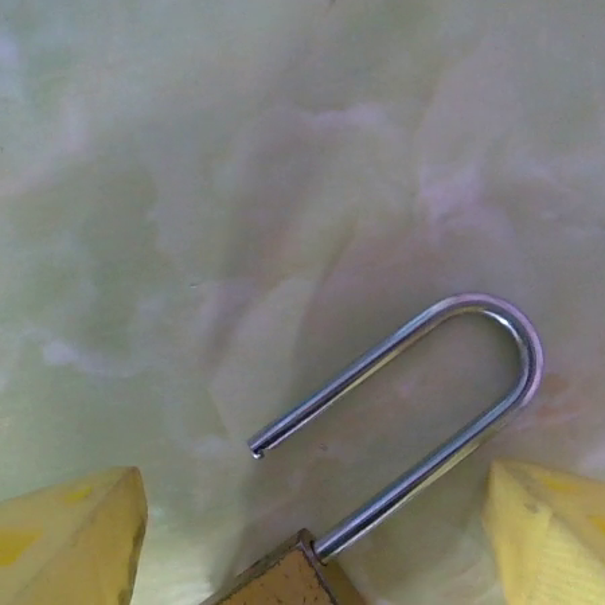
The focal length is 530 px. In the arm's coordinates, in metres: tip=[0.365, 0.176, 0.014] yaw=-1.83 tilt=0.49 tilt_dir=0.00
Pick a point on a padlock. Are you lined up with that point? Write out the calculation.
Padlock: at (299, 572)
Going straight down, the gripper lands at: (317, 481)
Gap right in the picture ≈ -0.002 m
Gap up in the picture ≈ -0.012 m
Picture right, in the arm's axes = (cos(yaw), sin(yaw)) = (cos(-1.83), sin(-1.83)) = (-0.256, -0.967)
Picture up, in the arm's axes = (-sin(yaw), cos(yaw)) = (0.967, -0.256)
Move = gap right × picture right + gap up × picture up = -0.002 × (-0.256, -0.967) + (-0.012) × (0.967, -0.256) = (-0.011, 0.005) m
Goal = tip + move = (0.365, 0.176) + (-0.011, 0.005) = (0.354, 0.181) m
Distance to move = √((-0.011)² + 0.005²) = 0.012 m
Lined up (within 0.02 m)? 0.012 < 0.02, so yes
